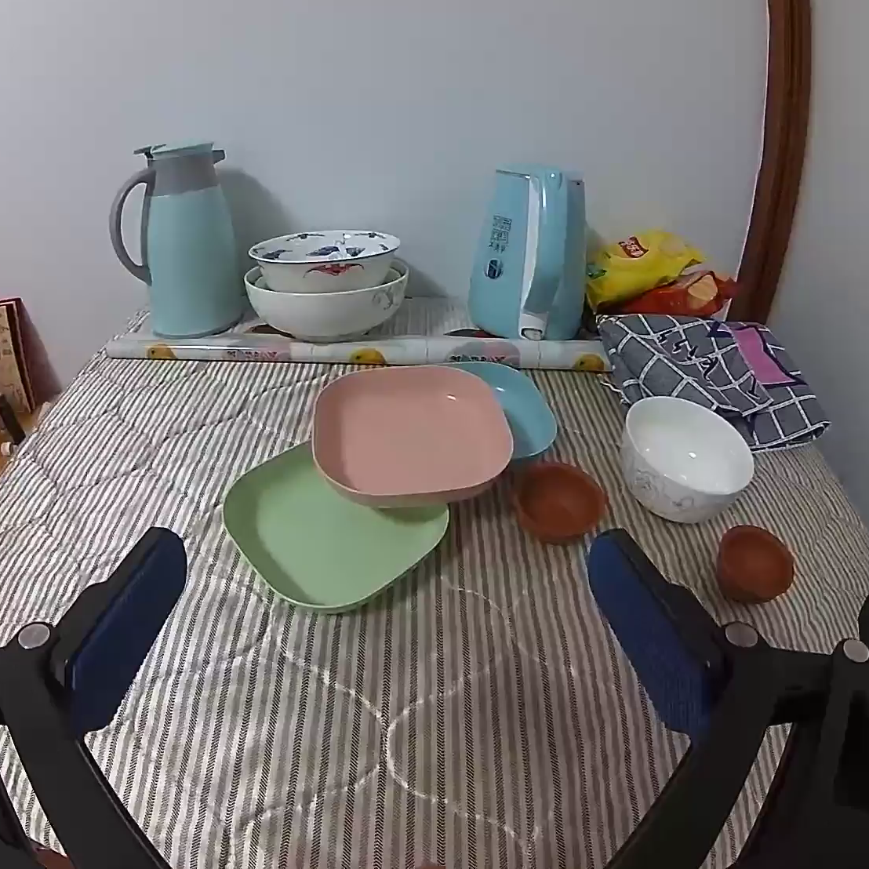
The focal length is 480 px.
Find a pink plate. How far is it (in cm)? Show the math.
Location: (398, 435)
Endpoints: (312, 445), (508, 425)
Span in the image = √((508 - 312)² + (445 - 425)²) = 197 px
Real span ≈ 14.5 cm
Depth = focal length × real span / span in the image = 480 × 14.5 / 197 = 35.3 cm
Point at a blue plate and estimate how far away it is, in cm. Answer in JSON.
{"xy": [533, 424], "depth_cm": 42.7}
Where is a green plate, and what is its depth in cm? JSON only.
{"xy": [324, 552], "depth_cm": 32.8}
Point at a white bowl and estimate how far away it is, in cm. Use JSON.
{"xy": [685, 459], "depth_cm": 37.0}
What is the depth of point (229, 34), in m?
0.477
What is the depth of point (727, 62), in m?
0.456
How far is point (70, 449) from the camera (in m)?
0.407
